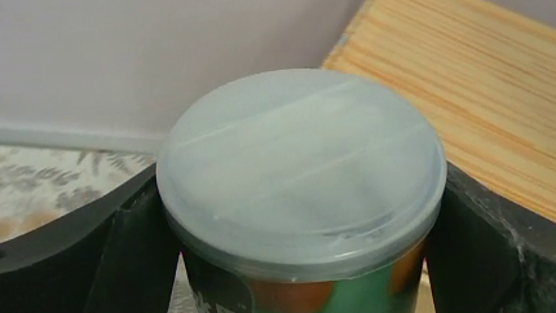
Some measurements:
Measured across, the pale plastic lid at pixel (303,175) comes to 6.2 centimeters.
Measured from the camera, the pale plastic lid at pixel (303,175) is 10.6 centimeters away.
